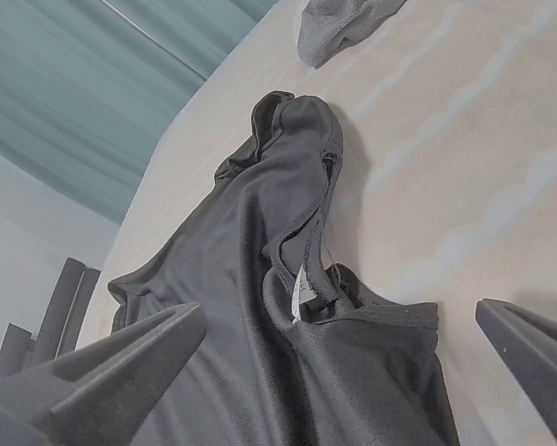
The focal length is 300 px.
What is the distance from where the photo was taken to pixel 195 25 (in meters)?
1.319

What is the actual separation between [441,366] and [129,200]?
2.539m

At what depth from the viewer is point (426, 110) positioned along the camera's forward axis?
17.2 centimetres

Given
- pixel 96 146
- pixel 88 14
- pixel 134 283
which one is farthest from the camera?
pixel 96 146

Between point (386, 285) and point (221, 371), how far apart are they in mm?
150

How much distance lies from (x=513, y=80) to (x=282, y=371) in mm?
218

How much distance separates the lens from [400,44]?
22.1 centimetres

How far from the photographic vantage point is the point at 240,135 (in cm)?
44.4

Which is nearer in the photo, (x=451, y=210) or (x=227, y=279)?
(x=451, y=210)

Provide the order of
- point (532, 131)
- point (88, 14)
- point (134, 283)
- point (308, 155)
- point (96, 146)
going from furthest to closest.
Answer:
point (96, 146)
point (88, 14)
point (134, 283)
point (308, 155)
point (532, 131)

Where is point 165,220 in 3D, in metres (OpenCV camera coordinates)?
(-0.215, 0.000, 0.566)

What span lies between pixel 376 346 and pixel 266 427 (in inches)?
3.75

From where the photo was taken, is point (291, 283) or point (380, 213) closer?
point (380, 213)

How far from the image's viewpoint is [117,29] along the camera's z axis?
1.316m

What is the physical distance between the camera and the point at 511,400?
0.086m

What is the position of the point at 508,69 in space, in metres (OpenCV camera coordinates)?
(0.136, -0.087, 0.128)

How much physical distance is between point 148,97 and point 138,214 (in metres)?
1.109

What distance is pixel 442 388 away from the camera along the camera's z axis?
0.350 ft

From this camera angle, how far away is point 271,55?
55.1 cm

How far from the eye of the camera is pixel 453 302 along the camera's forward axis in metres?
0.120

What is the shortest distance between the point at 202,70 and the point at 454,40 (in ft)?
5.299

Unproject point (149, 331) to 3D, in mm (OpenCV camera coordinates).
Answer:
(-36, 31, 82)
